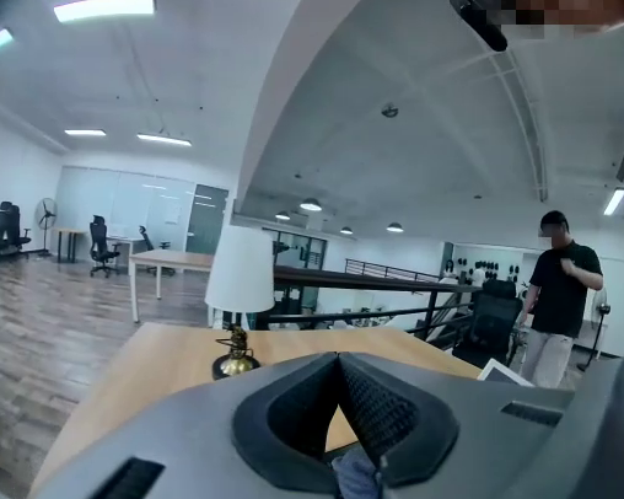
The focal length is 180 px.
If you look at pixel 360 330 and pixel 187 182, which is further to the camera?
pixel 187 182

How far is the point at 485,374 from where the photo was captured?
0.109 m

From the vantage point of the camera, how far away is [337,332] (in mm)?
782

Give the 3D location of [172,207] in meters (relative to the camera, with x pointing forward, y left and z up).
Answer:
(3.951, 3.347, 1.044)

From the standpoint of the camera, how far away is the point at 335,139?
127.91 inches

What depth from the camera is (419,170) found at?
11.729 feet

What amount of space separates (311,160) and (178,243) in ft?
12.189

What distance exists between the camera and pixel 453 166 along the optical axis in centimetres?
304.4

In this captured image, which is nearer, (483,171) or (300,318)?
(300,318)

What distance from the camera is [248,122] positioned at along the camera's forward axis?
133.94 inches

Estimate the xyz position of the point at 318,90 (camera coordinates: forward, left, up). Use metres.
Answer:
(2.188, -0.042, 2.237)

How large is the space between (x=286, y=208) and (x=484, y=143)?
622.2 cm

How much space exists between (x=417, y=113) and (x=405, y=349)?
310.4 centimetres

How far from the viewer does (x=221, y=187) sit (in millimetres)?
4488

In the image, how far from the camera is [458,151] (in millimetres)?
2611

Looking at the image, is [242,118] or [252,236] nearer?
[252,236]

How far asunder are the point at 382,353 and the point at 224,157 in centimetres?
533.0
